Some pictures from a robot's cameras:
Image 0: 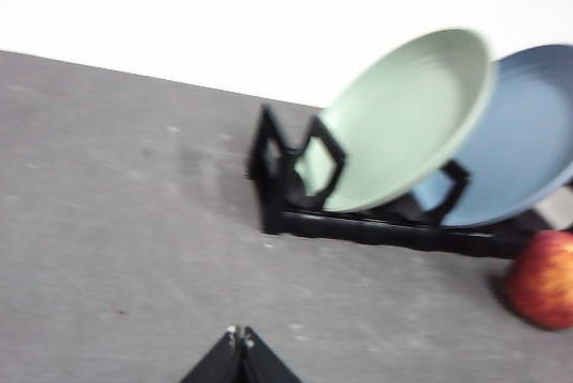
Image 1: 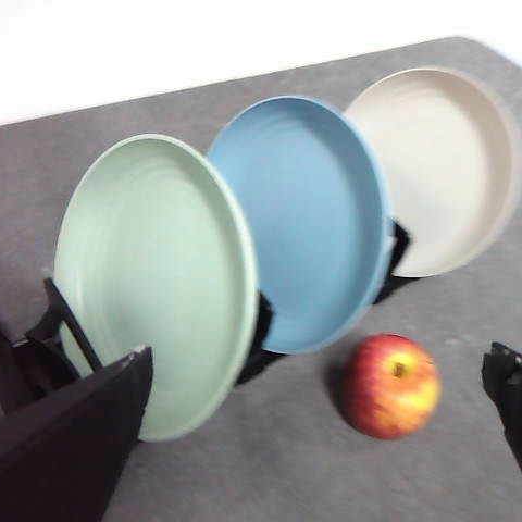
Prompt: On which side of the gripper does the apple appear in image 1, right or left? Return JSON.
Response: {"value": "right"}

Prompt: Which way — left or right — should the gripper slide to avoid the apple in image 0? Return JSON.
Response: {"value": "left"}

